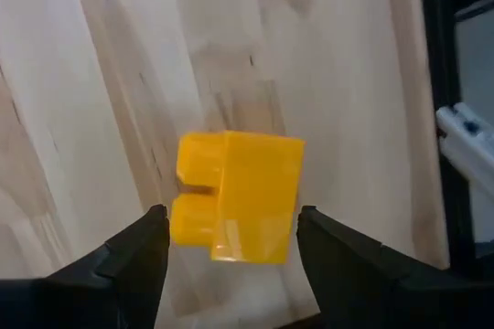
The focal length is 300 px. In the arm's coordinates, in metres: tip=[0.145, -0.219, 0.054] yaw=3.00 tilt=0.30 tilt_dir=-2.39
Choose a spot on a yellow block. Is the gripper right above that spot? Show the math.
Yellow block: at (238, 196)
Where the gripper would land: (218, 201)
Error right in the image ≈ 0.010 m
Error up in the image ≈ 0.002 m
Image right, in the arm's axes = (cos(yaw), sin(yaw)) = (cos(3.00), sin(3.00)) = (-0.990, 0.141)
Image up, in the arm's axes = (-sin(yaw), cos(yaw)) = (-0.141, -0.990)
Move = error right × image right + error up × image up = 0.010 × (-0.990, 0.141) + 0.002 × (-0.141, -0.990) = (-0.010, -0.001) m
New position = tip + move = (0.145, -0.219) + (-0.010, -0.001) = (0.135, -0.220) m
Distance to move = √((-0.010)² + (-0.001)²) = 0.010 m
Lined up (within 0.02 m)? 0.010 < 0.02, so yes
